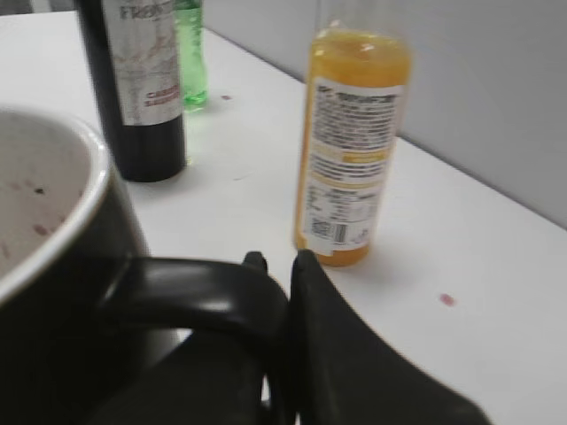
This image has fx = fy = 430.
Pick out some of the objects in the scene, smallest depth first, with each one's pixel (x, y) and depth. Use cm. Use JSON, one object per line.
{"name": "orange juice bottle", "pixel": [359, 75], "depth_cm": 19.8}
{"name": "dark wine bottle", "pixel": [131, 48], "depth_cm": 26.1}
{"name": "green bottle", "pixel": [188, 12], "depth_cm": 37.9}

